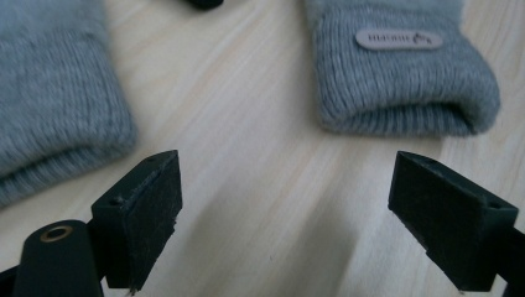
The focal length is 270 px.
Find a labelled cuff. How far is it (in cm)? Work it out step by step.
Position in the image: (401, 81)
Edges: (315, 68), (489, 68)
Apparent span = 489 - 315 = 174 px
Real span ≈ 7.5 cm
Depth = focal length · real span / apparent span = 270 · 7.5 / 174 = 11.6 cm
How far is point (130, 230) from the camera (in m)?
0.061
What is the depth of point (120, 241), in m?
0.060
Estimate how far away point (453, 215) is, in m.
0.068
